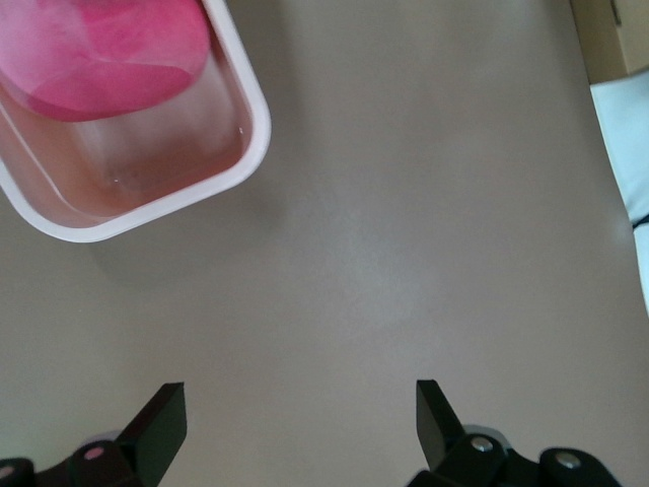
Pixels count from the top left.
Is point column 419, row 203 nearer to the camera than the hot-pink toy near column 113, row 56, or the other way round?

hot-pink toy near column 113, row 56

Find the distance between the hot-pink toy near column 113, row 56 and the tub near column 184, row 194. Answer in cm. Digits only.

13.4

How much distance lies between point column 469, row 18 and point column 130, row 261, point to point in cm? Digits only.

52.1

Quick one: depth of the tub near column 184, row 194 in cm? Digits only.

34.6

Report the point-to-point distance between point column 509, row 325 and point column 363, row 422. Answer in cm. Digits only.

25.1

